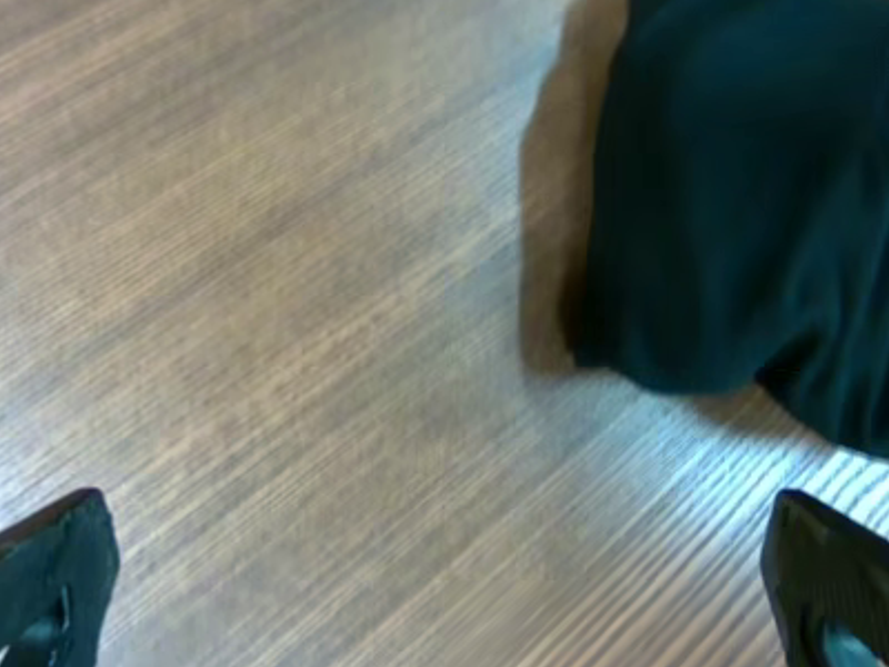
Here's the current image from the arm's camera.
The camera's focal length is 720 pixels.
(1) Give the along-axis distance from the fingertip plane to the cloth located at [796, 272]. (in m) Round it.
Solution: Around 0.16 meters to go.
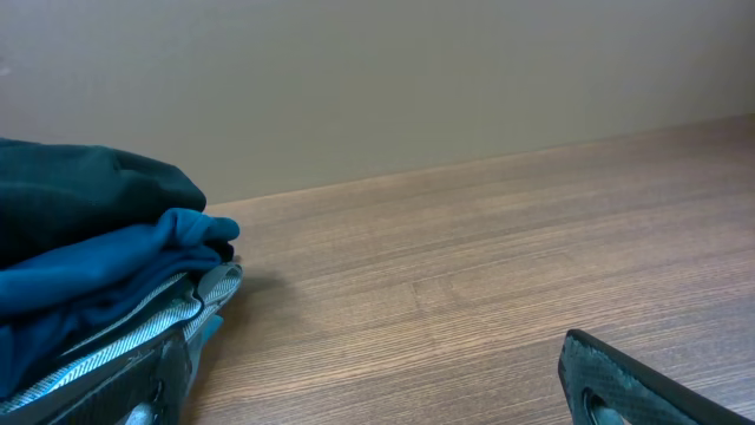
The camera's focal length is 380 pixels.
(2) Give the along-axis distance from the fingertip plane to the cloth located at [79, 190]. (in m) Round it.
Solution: Around 0.16 meters to go.
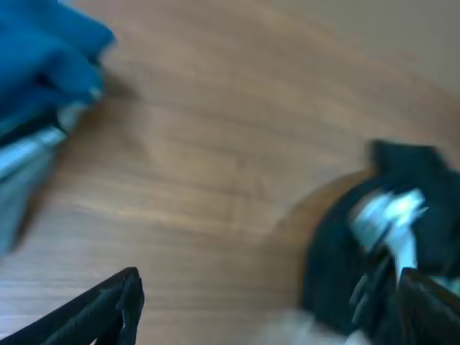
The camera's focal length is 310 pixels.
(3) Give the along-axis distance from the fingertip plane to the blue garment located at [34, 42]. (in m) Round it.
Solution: Around 0.13 meters to go.
